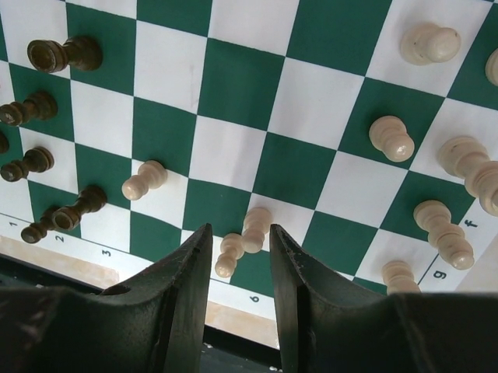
<question>Suppose two copies of the dark brown rook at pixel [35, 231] slid sideways at the same speed in opposite directions. Which way, right or left, is the one that exits the photo last going?</question>
<answer>Right.</answer>
<question>As the wrist camera sees it, which direction, left or right, takes the gripper away from contact with the dark brown rook?</question>
<answer>Right.</answer>
<question>If the robot was trying to centre the dark brown pawn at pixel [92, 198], did its aim overshoot to the left?</question>
<answer>No.</answer>
